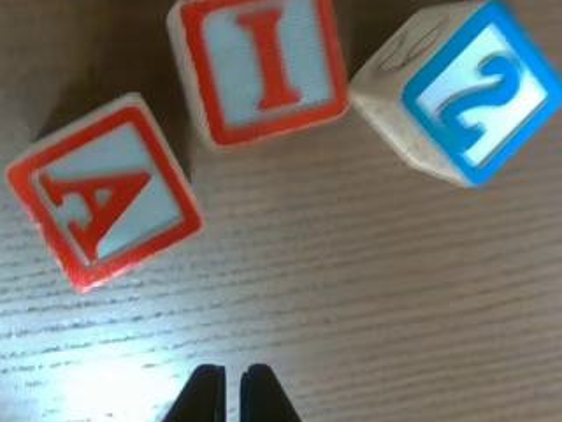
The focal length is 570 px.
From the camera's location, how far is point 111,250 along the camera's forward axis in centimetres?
11.2

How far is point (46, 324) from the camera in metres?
0.14

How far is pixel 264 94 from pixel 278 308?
68 mm

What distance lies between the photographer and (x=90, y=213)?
109 millimetres

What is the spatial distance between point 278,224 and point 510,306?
0.255 ft

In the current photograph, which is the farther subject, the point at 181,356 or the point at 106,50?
the point at 181,356

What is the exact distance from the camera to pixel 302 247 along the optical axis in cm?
15.6

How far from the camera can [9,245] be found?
136mm

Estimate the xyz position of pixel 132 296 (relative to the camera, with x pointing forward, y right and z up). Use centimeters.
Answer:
(14.7, -3.9, -2.2)

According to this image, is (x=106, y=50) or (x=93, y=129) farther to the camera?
(x=106, y=50)

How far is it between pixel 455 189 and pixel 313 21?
0.07 m

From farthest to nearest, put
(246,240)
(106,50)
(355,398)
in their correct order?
(355,398) > (246,240) > (106,50)

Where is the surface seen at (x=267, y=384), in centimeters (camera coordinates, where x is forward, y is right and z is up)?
(8.4, -0.2, -2.5)

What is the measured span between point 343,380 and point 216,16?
4.38 inches

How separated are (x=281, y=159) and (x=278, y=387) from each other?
7.5 centimetres

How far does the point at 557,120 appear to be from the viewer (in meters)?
0.17

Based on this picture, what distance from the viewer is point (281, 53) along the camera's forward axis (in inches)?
4.37

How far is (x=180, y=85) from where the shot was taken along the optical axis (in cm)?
13.7

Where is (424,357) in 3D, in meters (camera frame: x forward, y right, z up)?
(0.175, 0.042, -0.043)

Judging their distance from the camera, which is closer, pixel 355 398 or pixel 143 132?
pixel 143 132

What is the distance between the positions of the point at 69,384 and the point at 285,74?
0.10 m

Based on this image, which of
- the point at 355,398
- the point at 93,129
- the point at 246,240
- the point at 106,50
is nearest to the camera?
the point at 93,129

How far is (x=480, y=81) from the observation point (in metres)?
0.12
